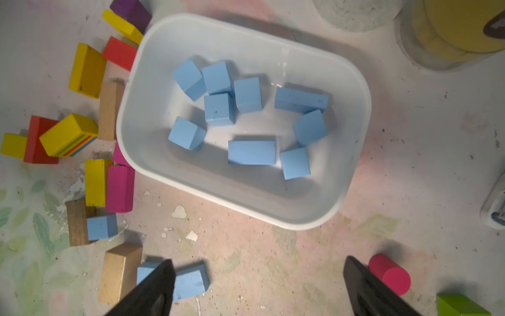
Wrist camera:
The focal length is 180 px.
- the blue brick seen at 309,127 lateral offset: Right 6 cm.
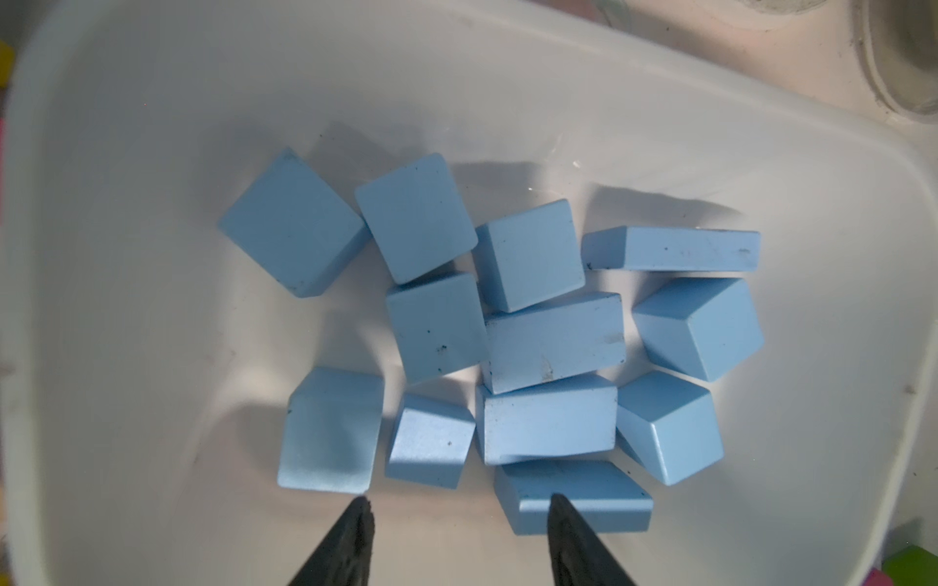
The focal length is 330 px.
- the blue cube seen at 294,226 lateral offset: Left 5 cm.
